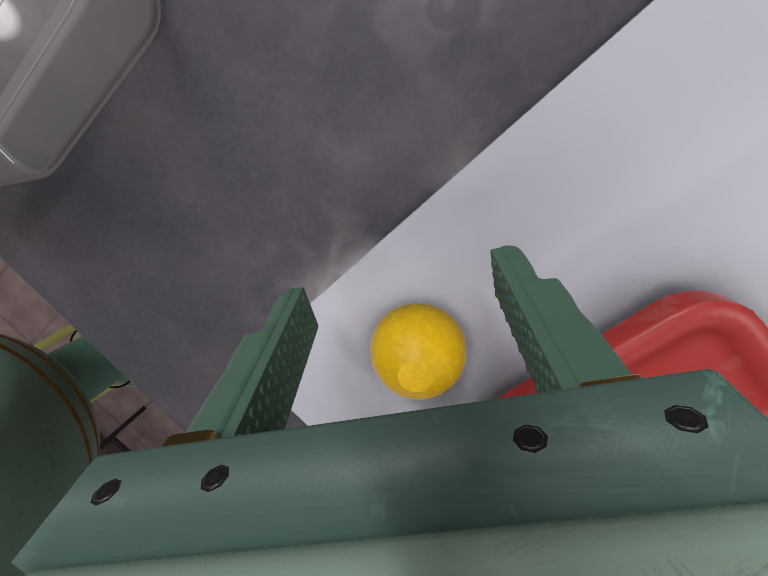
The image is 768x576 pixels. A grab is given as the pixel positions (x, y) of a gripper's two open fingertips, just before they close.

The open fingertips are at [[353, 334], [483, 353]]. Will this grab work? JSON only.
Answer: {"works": true}

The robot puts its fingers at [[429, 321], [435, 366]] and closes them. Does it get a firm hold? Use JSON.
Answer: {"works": false, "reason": "too_narrow"}

